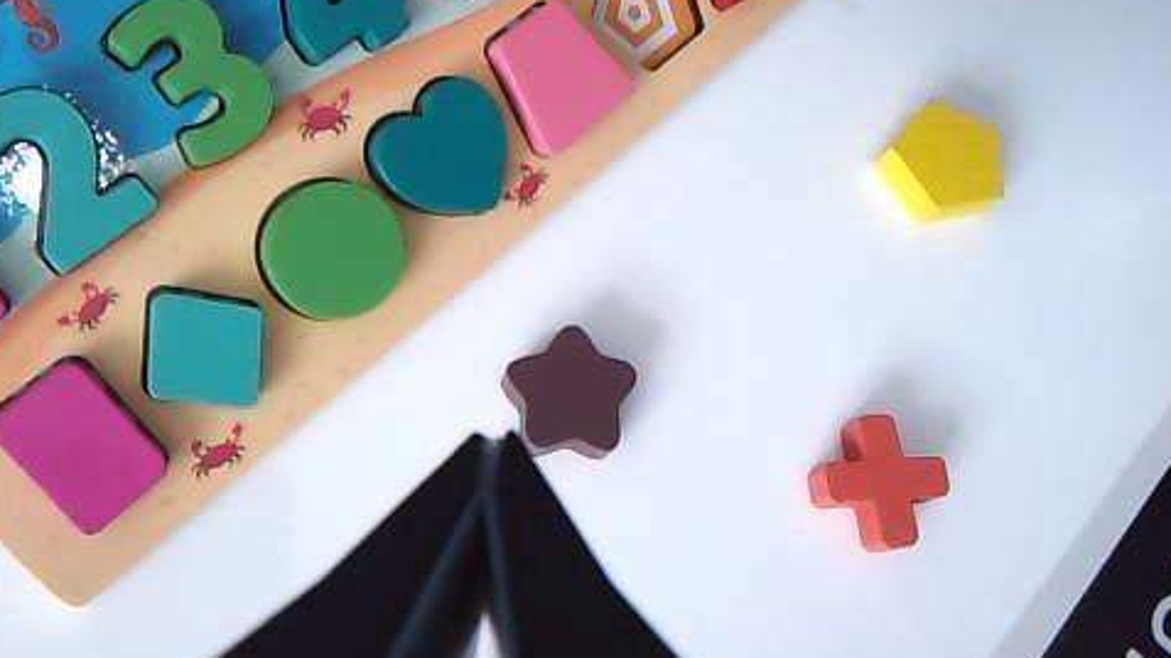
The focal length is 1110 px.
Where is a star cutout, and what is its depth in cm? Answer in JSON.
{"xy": [568, 391], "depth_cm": 27.4}
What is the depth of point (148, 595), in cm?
24.6
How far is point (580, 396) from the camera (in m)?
0.27
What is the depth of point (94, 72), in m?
0.25
